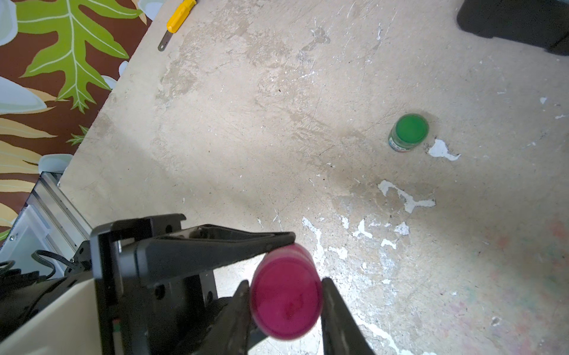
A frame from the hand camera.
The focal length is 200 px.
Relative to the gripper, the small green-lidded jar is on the right.
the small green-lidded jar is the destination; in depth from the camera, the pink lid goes farther
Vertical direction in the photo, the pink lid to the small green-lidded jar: up.
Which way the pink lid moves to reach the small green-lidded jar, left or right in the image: right.
